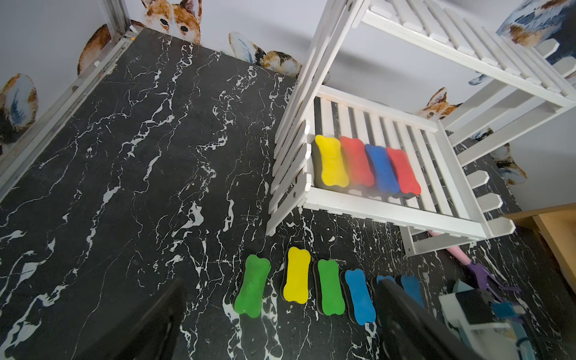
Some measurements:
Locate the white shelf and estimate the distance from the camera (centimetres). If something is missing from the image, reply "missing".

column 374, row 212, 24 centimetres

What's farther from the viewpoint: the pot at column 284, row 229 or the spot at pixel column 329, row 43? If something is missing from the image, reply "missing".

missing

